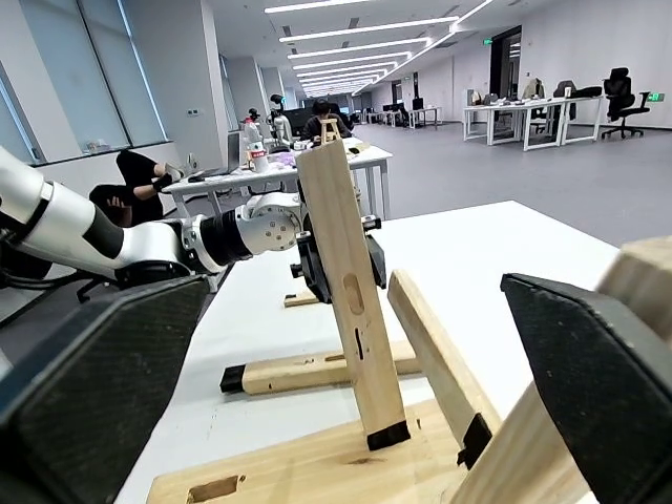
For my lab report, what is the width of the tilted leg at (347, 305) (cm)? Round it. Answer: around 3 cm
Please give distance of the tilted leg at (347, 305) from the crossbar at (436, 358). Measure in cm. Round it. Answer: around 8 cm
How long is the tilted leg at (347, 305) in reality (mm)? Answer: around 236 mm
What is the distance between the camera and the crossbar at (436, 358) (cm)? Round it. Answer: around 19 cm
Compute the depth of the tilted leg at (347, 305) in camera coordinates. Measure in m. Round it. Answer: around 0.24 m
